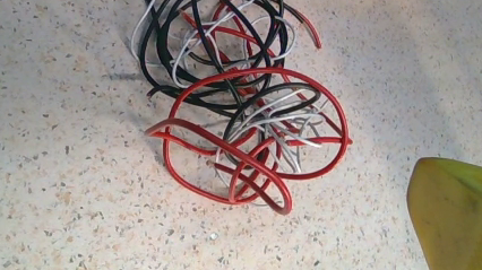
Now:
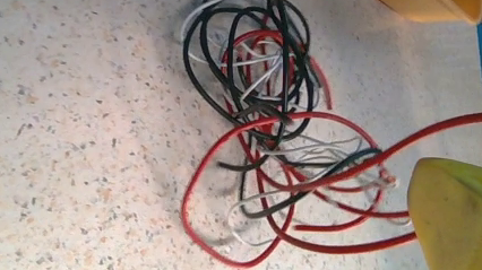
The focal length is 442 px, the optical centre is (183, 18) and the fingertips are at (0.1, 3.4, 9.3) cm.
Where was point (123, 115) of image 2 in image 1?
[73, 124]
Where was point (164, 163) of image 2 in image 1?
[124, 162]
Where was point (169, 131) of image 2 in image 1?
[125, 132]
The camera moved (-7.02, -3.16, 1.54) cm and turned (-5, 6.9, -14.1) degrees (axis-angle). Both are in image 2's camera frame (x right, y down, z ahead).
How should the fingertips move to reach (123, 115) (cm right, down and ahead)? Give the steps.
Match in image 1: (73, 124)
Lens distortion: small
Corrected for the turn = (73, 124) rotated by (5, -6.9, 14.1) degrees = (-2, 51)
Shift in x = -2 - 123 = -125 px
Pixels from centre = -2 - 183 = -185 px
Depth = (focal length * move right - pixels from centre * move ahead) / shift = (442 * (-7.02) - (-185) * 1.54) / (-125) = (-3102.84 - (-284.9)) / (-125) = -2817.94 / (-125) = 22.5 cm
Right of the camera = (x - centre x) * depth / focal length = (123 - 183) * 22.5 / 442 = -3.1 cm
Down from the camera = (y - centre y) * depth / focal length = (115 - 18) * 22.5 / 442 = 4.9 cm
From the fingertips = (right, down, depth) - fingertips = (-3.1, 4.9, 22.5) - (0.1, 3.4, 9.3) = (-3.2, 1.5, 13.2) cm
If I closed now, would that point be between the fingertips? no
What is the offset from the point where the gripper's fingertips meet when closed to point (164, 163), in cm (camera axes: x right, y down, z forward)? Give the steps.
Match in image 1: (124, 162)
Lens distortion: small
Corrected for the turn = (124, 162) rotated by (5, -6.9, 14.1) degrees = (42, 99)
Shift in x = 42 - 164 = -122 px
Pixels from centre = 42 - 183 = -141 px
Depth = (focal length * move right - pixels from centre * move ahead) / shift = (442 * (-7.02) - (-141) * 1.54) / (-122) = (-3102.84 - (-217.14)) / (-122) = -2885.7 / (-122) = 23.7 cm
Right of the camera = (x - centre x) * depth / focal length = (164 - 183) * 23.7 / 442 = -1.0 cm
Down from the camera = (y - centre y) * depth / focal length = (163 - 18) * 23.7 / 442 = 7.8 cm
From the fingertips = (right, down, depth) - fingertips = (-1.0, 7.8, 23.7) - (0.1, 3.4, 9.3) = (-1.1, 4.4, 14.4) cm
If I closed now, would that point be between the fingertips? no
